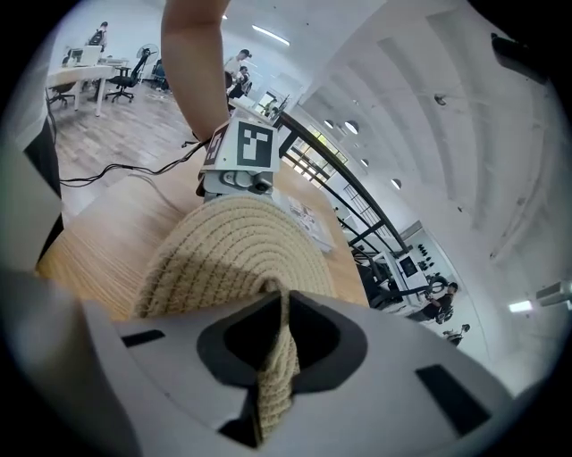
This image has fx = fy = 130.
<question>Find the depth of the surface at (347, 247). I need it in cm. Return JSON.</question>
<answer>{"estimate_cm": 63}</answer>
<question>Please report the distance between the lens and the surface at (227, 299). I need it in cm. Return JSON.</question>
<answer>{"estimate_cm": 9}</answer>
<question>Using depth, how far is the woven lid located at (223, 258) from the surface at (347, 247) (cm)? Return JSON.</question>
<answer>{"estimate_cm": 64}</answer>
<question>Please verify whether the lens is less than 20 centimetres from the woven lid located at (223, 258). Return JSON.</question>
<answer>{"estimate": true}</answer>
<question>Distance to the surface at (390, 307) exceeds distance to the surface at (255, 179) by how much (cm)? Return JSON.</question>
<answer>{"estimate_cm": 95}</answer>
